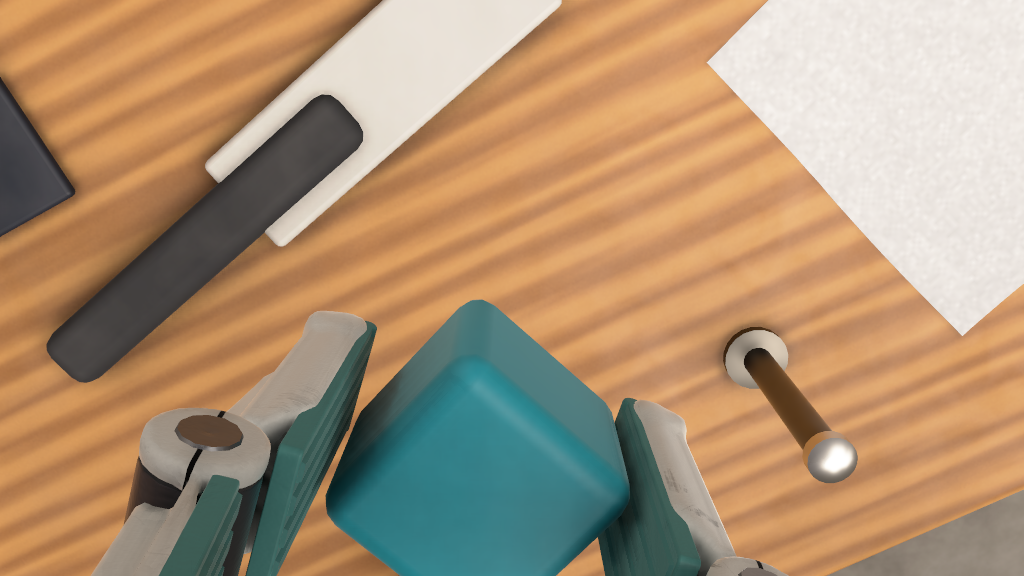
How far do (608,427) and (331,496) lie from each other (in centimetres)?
5.2

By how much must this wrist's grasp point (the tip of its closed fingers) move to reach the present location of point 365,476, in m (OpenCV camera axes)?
(-0.019, 0.000, -0.021)

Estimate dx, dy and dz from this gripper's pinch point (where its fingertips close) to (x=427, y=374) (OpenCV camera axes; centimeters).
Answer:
(-0.9, -1.6, -1.6)

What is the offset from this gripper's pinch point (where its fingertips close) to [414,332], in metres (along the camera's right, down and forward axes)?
(-0.050, -0.005, 0.346)

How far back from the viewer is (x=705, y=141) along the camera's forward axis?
0.486 m

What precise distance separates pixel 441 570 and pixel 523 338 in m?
0.046

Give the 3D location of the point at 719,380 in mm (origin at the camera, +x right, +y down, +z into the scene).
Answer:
(121, 54, 524)

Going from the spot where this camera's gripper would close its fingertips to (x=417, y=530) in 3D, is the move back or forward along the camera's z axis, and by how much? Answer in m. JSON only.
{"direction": "back", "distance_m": 0.019}

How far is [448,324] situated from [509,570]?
4.7 cm

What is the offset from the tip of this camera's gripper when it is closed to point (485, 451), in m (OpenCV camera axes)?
(0.001, -0.004, -0.023)

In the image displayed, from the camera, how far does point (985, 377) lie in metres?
0.524

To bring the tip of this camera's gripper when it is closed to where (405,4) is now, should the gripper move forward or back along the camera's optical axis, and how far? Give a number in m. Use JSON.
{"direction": "forward", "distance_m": 0.282}

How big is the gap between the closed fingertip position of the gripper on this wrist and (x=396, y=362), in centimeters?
35.7

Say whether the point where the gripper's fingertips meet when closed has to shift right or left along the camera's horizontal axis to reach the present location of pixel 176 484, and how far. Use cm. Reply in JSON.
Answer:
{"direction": "left", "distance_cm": 3.7}

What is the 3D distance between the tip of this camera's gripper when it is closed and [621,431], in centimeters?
2.9

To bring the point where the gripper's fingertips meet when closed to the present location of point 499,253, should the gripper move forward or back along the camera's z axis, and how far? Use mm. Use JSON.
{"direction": "forward", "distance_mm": 334}

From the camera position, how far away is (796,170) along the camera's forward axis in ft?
1.610

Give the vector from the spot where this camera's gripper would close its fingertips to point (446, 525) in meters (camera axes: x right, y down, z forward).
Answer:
(-0.005, 0.009, -0.020)

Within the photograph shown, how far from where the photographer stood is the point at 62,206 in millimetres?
496

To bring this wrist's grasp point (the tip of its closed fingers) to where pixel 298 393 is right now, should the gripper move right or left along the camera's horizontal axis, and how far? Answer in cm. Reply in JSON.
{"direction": "left", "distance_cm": 2.8}
